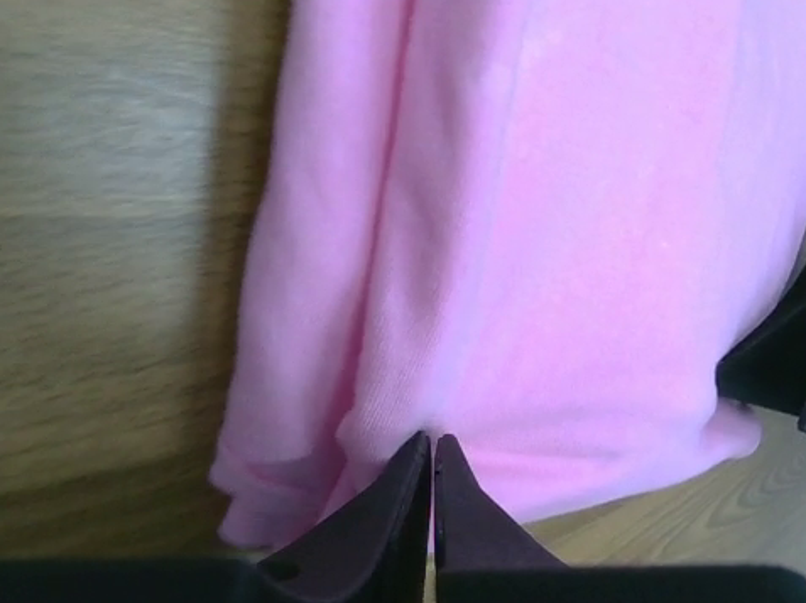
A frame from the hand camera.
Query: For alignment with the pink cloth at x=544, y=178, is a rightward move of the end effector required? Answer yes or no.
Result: yes
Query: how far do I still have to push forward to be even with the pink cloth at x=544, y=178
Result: 5.9 centimeters
